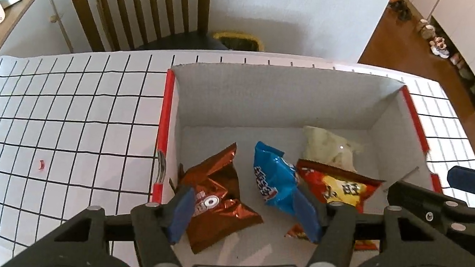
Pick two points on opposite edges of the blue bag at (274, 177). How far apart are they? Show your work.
Actual size ≈ 4.4 cm
Endpoints: (255, 176), (296, 179)
Size in the image = sqrt((296 - 255)^2 + (179 - 176)^2) = 41 px
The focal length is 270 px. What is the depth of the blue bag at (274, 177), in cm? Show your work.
Distance from the camera = focal length * actual size / size in the image = 270 * 4.4 / 41 = 29.0 cm
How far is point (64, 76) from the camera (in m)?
0.368
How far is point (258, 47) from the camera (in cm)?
113.2
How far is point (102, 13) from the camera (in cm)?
68.3
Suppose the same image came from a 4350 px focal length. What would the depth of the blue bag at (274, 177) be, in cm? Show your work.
Distance from the camera = focal length * actual size / size in the image = 4350 * 4.4 / 41 = 466.8 cm
